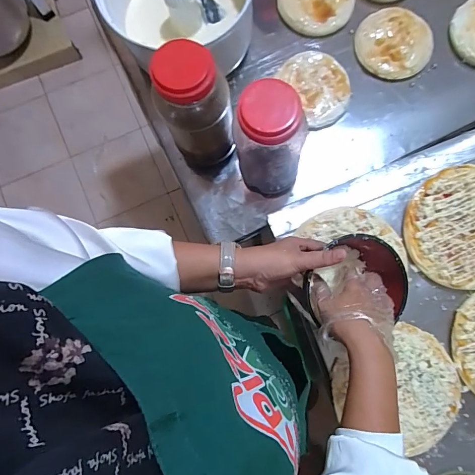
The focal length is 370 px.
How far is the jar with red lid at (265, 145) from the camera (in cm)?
60.3
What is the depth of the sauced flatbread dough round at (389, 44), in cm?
72.8
